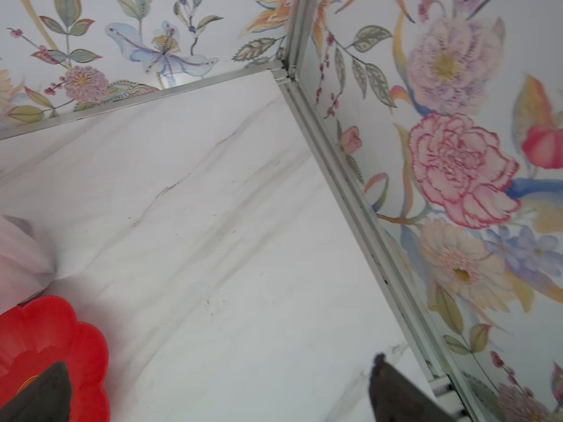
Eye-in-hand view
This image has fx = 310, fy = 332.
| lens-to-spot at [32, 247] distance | 37 centimeters |
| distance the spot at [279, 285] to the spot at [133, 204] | 29 centimeters |
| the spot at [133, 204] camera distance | 51 centimeters |
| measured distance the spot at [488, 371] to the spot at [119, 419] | 51 centimeters |
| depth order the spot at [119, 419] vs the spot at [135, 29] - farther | the spot at [135, 29] |
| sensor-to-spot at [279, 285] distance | 50 centimeters |
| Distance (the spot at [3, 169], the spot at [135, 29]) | 37 centimeters |
